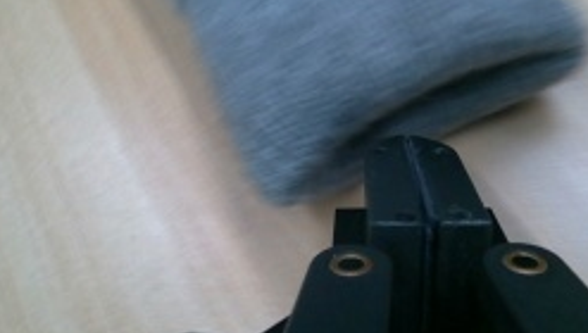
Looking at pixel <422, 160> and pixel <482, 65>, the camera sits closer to pixel <422, 160>.
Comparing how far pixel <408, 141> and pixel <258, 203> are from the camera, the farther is pixel <258, 203>.
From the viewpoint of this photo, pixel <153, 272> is 0.133 meters away.
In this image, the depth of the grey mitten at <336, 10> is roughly 0.126 meters.
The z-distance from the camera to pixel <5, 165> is 0.156 meters.
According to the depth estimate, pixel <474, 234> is 0.072 meters from the camera.
